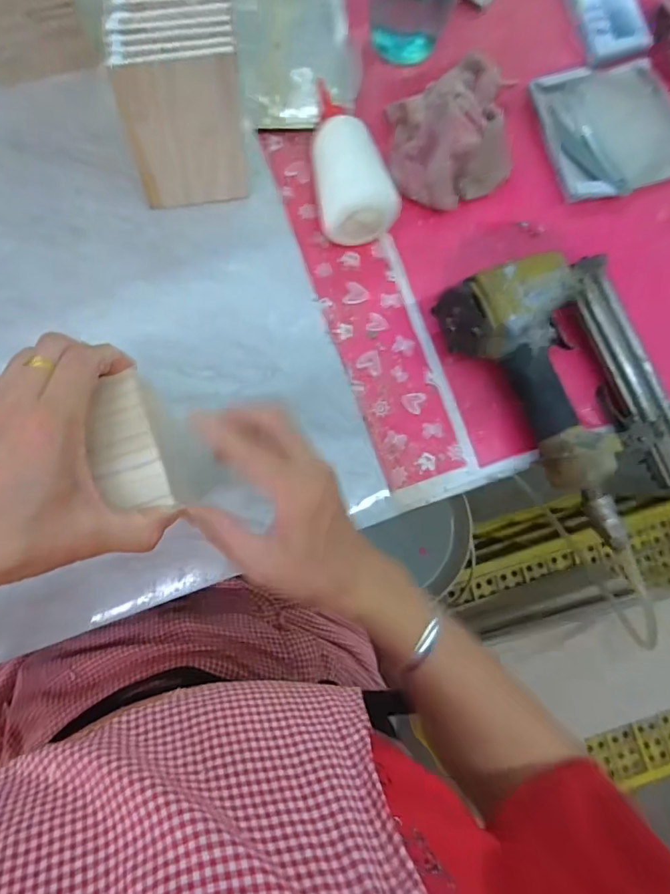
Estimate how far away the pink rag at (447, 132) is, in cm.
43.3
